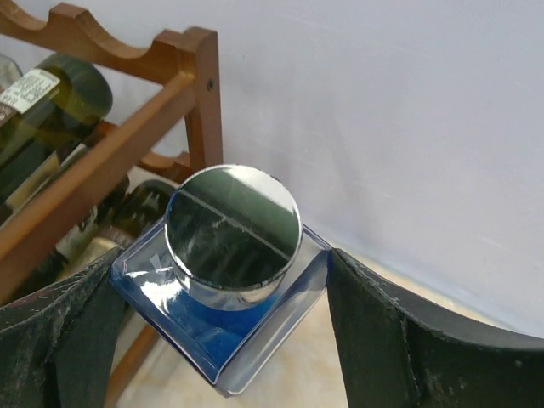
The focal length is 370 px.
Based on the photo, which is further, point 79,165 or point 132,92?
point 132,92

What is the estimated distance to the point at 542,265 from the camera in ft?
1.18

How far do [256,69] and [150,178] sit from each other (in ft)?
0.55

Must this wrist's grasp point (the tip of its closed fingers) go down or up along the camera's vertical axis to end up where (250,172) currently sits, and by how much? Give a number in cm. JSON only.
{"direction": "up", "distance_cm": 3.2}

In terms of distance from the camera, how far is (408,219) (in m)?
0.41

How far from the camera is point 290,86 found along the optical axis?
374 millimetres

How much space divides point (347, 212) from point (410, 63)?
7.52 inches

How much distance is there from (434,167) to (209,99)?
217 millimetres

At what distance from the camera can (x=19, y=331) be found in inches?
2.61

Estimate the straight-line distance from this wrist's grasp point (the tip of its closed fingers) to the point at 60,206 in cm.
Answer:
8.9

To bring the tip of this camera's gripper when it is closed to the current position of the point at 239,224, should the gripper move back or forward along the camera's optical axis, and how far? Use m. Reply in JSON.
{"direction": "back", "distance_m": 0.033}

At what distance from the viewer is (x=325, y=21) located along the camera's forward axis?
0.31 metres

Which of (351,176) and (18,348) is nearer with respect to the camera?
(18,348)

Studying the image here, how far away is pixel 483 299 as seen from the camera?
423 millimetres

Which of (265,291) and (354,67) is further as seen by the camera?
(354,67)

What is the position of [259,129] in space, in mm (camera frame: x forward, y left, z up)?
(434, 15, 88)

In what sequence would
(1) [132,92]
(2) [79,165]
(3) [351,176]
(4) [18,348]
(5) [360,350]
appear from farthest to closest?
(1) [132,92] > (3) [351,176] > (2) [79,165] > (5) [360,350] > (4) [18,348]

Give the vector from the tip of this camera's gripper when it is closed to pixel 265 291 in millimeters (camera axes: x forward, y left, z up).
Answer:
(-35, -15, -6)

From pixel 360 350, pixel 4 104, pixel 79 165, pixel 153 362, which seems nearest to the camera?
pixel 360 350

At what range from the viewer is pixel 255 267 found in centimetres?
10.8

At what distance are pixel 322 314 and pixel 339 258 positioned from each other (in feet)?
0.97

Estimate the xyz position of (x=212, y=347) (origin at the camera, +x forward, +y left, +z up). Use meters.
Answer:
(0.119, 0.020, -0.047)

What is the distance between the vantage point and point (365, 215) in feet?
1.43

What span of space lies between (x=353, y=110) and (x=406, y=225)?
14.4cm

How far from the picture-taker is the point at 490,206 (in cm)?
34.8

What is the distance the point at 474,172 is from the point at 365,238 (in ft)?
0.51

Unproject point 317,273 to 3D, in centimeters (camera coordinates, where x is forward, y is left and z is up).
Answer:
(14.2, -1.7, -2.6)
